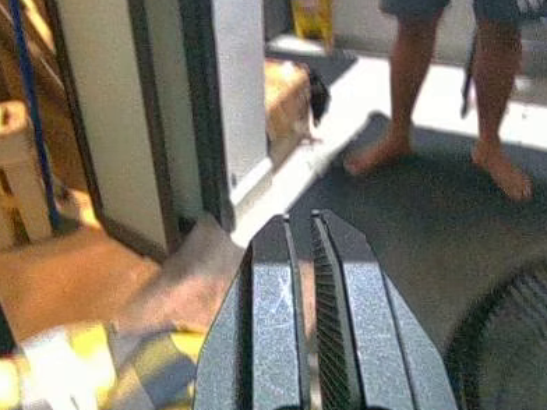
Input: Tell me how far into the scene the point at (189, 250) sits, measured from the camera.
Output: 115.3 centimetres from the camera.
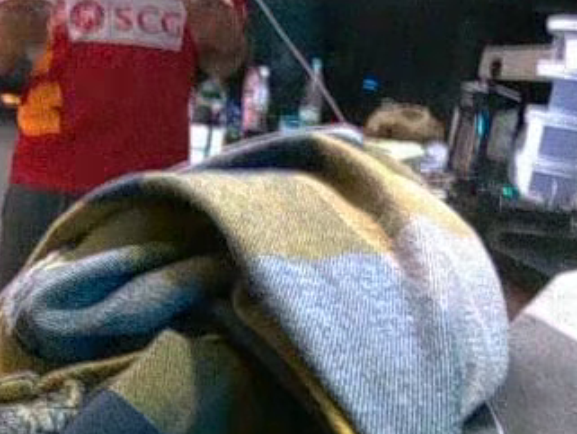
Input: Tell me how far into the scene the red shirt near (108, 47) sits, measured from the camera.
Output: 116.1 centimetres from the camera.
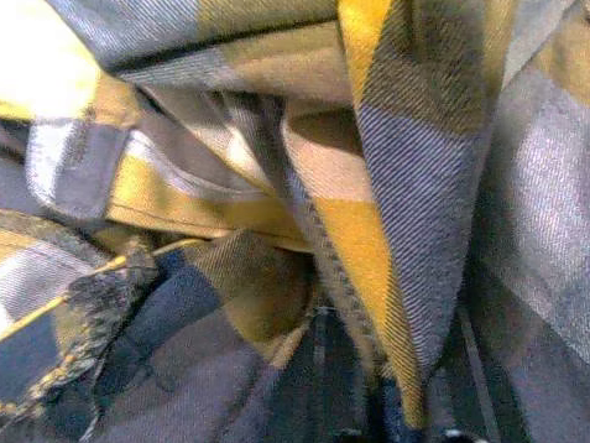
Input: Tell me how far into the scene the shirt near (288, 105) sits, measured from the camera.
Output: 7.7 centimetres from the camera.
